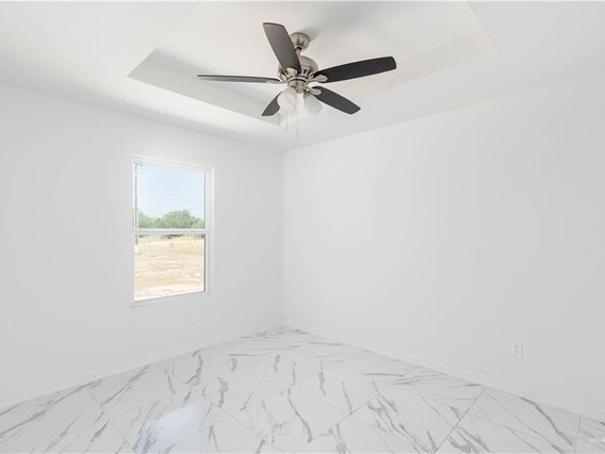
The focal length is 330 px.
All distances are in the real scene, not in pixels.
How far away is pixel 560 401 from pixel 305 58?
3.05m

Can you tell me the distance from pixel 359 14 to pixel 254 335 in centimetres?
356

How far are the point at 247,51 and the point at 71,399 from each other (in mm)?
2973

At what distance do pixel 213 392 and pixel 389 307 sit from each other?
6.16 feet

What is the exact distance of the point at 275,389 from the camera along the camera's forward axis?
276 cm

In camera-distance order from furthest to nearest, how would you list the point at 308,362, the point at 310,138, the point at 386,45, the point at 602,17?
the point at 310,138 > the point at 308,362 > the point at 386,45 > the point at 602,17

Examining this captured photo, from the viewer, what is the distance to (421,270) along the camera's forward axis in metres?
3.23

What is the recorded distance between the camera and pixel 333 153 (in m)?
4.02

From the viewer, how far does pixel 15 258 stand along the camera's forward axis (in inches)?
103

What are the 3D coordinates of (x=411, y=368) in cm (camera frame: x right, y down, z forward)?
(105, 135, 315)

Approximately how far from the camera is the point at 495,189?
2.77m

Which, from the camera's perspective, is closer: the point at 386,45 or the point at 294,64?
the point at 294,64

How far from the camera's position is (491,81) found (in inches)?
96.6

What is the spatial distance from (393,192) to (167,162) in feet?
7.93

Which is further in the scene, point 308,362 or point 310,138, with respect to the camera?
point 310,138

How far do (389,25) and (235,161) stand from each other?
247 centimetres

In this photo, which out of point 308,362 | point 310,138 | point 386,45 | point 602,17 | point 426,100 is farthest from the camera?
point 310,138

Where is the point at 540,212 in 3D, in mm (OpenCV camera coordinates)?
(1856, -112, 2546)

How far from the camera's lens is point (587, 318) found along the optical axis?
234 centimetres

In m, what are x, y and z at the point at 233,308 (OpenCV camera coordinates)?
(-0.84, 1.00, 4.07)

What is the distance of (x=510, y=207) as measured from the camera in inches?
106

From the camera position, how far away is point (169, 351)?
348 cm
